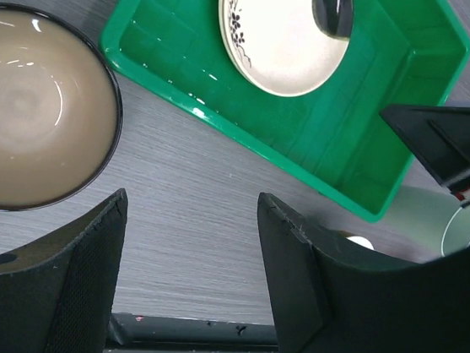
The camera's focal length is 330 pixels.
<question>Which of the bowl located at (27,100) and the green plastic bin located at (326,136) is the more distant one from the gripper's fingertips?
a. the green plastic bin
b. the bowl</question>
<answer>a</answer>
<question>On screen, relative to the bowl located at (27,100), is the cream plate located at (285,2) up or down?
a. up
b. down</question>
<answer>a</answer>
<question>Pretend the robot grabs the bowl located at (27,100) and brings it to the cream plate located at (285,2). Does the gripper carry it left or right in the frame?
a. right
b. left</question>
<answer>a</answer>
